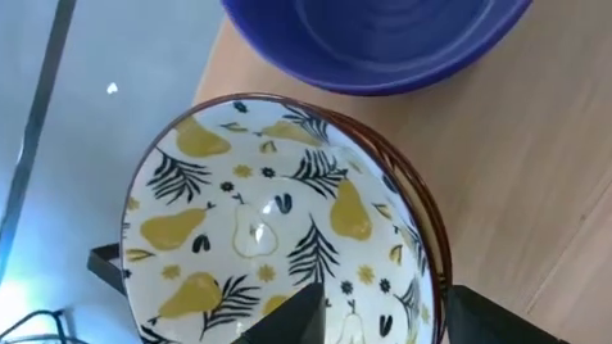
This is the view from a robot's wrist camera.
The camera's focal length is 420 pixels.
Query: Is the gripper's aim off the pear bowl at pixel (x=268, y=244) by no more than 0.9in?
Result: No
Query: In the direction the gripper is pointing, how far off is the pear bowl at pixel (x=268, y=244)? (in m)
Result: 0.062m
